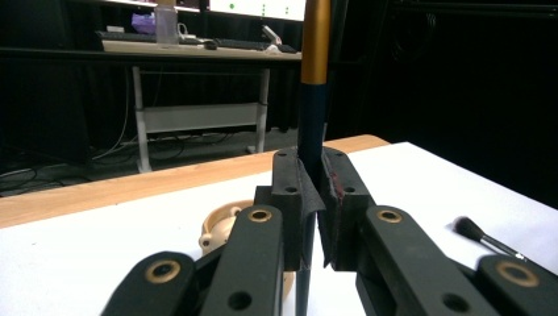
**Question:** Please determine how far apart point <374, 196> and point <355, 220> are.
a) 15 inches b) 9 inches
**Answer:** a

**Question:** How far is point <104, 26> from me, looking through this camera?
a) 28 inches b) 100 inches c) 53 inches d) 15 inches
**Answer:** c

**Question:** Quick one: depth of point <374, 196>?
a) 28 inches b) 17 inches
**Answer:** b

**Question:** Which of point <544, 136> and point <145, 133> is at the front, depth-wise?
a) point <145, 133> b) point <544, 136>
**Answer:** b

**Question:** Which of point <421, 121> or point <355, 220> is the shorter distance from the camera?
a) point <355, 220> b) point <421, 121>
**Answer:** a

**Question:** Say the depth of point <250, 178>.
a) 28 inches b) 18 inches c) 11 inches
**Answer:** b

